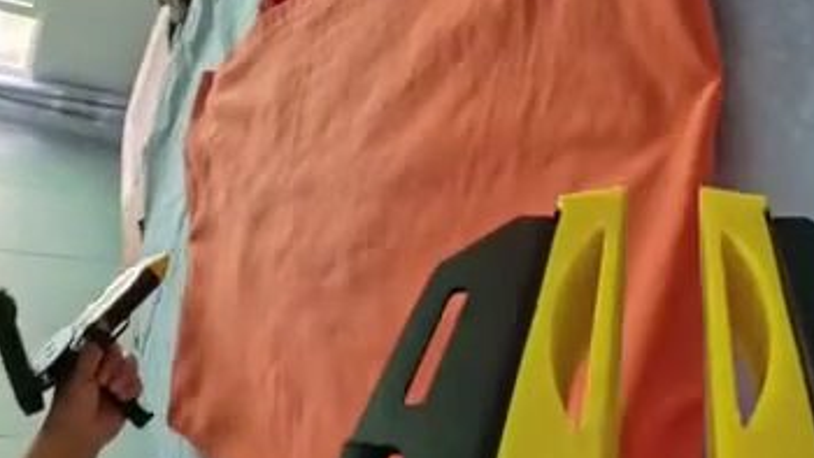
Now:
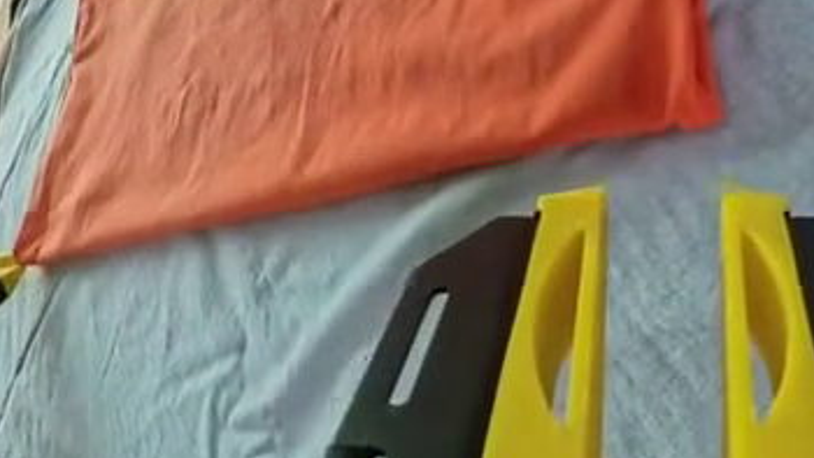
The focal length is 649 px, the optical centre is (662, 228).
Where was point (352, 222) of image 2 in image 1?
out of view
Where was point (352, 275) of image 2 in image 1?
out of view
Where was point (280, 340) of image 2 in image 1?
out of view
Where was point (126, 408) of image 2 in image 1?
out of view
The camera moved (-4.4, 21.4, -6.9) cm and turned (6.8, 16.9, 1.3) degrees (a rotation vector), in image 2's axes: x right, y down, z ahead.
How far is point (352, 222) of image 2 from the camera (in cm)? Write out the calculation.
Match in image 1: out of view, so can't triangulate
Depth ≈ 25.5 cm
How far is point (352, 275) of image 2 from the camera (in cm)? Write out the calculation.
Match in image 1: out of view, so can't triangulate
Depth ≈ 24.9 cm
